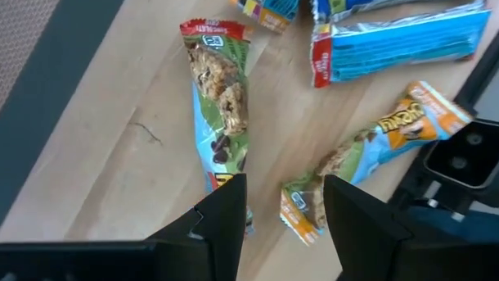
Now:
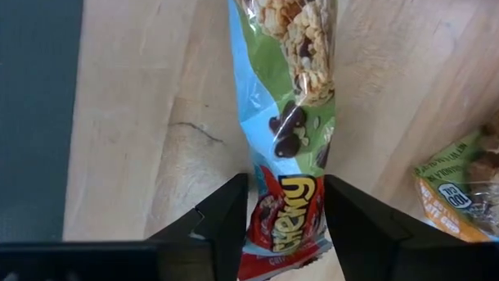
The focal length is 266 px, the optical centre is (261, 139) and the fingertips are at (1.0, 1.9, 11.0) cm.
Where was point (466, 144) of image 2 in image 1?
[310, 171]
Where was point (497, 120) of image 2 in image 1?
[325, 159]
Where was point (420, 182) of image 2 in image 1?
[282, 191]
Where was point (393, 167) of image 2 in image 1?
[269, 181]
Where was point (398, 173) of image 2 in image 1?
[272, 185]
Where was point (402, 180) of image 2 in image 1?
[275, 191]
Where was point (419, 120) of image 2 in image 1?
[284, 152]
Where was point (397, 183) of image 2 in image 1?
[271, 193]
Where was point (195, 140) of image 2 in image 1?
[142, 136]
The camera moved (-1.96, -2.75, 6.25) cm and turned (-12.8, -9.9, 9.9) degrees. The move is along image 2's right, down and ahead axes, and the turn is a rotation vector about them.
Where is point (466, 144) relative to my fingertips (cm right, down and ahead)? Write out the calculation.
In image 1: (310, 171)
Lens distortion: small
Corrected for the turn = (310, 171) rotated by (12.8, 9.9, -9.9) degrees = (360, 98)
Disparity in x = 360 - 466 = -106 px
Pixels from centre = 360 - 261 = 99 px
Depth = (focal length * move right - pixels from centre * move ahead) / disparity = (266 * (-1.96) - 99 * 6.25) / (-106) = (-521.36 - 618.75) / (-106) = -1140.11 / (-106) = 10.8 cm
Right of the camera = (x - centre x) * depth / focal length = (466 - 261) * 10.8 / 266 = 8.3 cm
Down from the camera = (y - centre y) * depth / focal length = (144 - 139) * 10.8 / 266 = 0.2 cm
From the fingertips = (right, down, depth) - fingertips = (8.3, 0.2, 10.8) - (1.0, 1.9, 11.0) = (7.3, -1.7, -0.2) cm
Between the fingers? no
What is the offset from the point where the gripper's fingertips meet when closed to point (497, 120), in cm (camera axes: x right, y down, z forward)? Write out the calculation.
In image 1: (325, 159)
Lens distortion: small
Corrected for the turn = (325, 159) rotated by (12.8, 9.9, -9.9) degrees = (375, 82)
Disparity in x = 375 - 497 = -122 px
Pixels from centre = 375 - 261 = 114 px
Depth = (focal length * move right - pixels from centre * move ahead) / disparity = (266 * (-1.96) - 114 * 6.25) / (-122) = (-521.36 - 712.5) / (-122) = -1233.86 / (-122) = 10.1 cm
Right of the camera = (x - centre x) * depth / focal length = (497 - 261) * 10.1 / 266 = 9.0 cm
Down from the camera = (y - centre y) * depth / focal length = (120 - 139) * 10.1 / 266 = -0.7 cm
From the fingertips = (right, down, depth) - fingertips = (9.0, -0.7, 10.1) - (1.0, 1.9, 11.0) = (8.0, -2.6, -0.9) cm
Between the fingers? no
